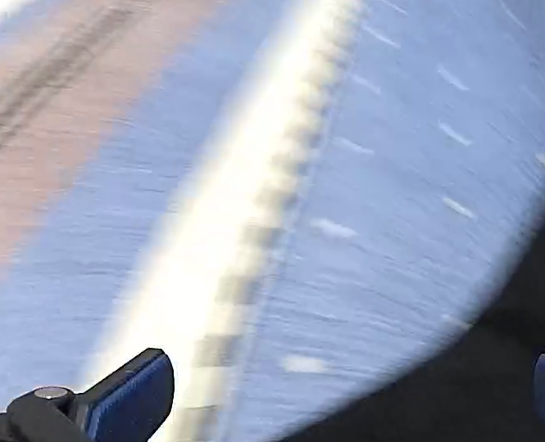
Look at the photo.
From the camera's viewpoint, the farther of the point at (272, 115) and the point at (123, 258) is the point at (272, 115).
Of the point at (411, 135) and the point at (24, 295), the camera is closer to the point at (24, 295).
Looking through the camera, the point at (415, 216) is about 34.9 cm away.
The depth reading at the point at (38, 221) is 36.4 cm.
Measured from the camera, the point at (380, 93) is 47.2 cm away.
